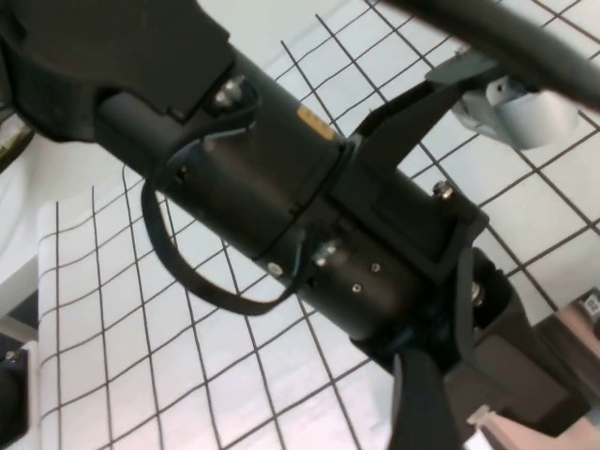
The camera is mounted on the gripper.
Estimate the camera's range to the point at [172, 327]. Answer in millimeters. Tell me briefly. Looks like 422 millimeters.
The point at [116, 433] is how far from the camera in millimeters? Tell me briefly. 398 millimeters, roughly.
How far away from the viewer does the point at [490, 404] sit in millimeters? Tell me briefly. Close to 187 millimeters.
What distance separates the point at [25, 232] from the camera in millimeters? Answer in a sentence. The depth is 631 millimeters.
